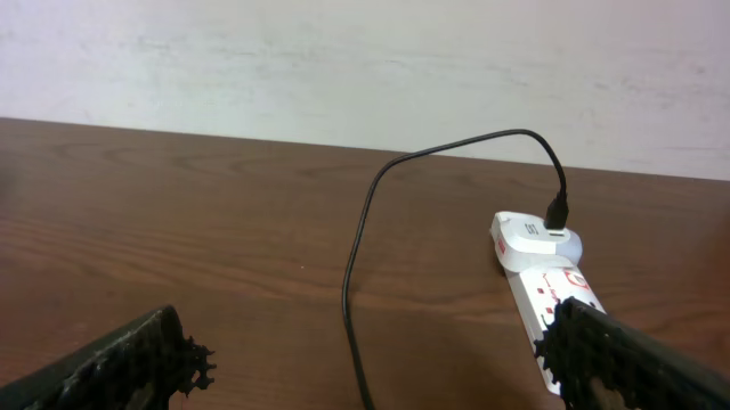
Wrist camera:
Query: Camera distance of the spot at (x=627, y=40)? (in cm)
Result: Somewhere near 50.3 cm.
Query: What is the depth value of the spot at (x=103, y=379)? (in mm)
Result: 68 mm, roughly.
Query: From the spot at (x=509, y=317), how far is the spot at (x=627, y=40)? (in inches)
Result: Estimated: 17.4 in.
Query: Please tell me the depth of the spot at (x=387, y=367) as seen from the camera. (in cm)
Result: It's 27.2 cm away.
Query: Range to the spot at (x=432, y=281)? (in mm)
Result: Roughly 351 mm.
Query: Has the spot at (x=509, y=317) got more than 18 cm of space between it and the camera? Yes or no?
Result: Yes
